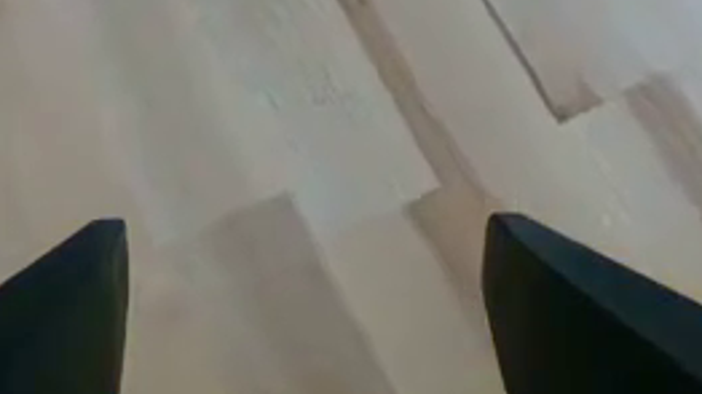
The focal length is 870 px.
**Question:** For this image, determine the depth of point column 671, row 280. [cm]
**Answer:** about 28.5 cm

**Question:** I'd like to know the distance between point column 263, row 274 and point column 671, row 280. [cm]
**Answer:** about 12.5 cm

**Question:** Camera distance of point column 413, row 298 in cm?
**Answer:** about 27.1 cm

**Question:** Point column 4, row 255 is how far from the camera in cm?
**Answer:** about 25.4 cm

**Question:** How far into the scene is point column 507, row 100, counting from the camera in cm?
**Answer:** about 28.9 cm

